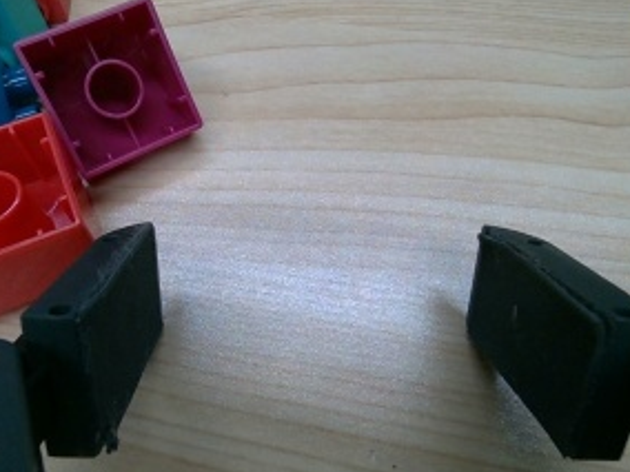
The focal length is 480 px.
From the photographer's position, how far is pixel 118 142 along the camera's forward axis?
114 millimetres

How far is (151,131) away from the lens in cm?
11.8

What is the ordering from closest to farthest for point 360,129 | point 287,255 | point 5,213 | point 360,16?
point 5,213 → point 287,255 → point 360,129 → point 360,16

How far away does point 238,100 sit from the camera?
13.5cm

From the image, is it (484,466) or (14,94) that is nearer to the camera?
(484,466)

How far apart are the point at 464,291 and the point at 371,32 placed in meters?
0.088

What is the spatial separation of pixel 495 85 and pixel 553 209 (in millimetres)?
43

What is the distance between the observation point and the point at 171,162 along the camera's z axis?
12.3 cm

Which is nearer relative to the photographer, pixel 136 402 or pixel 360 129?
pixel 136 402

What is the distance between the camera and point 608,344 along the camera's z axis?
0.213 feet

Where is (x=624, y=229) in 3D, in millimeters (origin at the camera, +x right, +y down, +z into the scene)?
(75, -2, 123)

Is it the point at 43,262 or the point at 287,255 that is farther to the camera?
the point at 287,255

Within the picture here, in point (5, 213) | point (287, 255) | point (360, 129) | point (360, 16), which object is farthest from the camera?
point (360, 16)

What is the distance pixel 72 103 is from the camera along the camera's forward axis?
4.24 inches

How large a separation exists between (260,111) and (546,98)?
0.269 feet

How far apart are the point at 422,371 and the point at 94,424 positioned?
0.214 feet

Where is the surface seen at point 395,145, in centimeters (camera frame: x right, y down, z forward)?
(2.1, -2.4, 13.1)

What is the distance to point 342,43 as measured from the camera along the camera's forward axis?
15.0 centimetres

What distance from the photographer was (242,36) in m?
0.148

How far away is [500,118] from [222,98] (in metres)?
0.078

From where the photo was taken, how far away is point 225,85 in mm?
138

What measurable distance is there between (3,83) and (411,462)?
0.127 metres

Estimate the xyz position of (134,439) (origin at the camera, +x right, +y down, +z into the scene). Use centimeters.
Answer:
(-3.5, 4.0, 9.0)
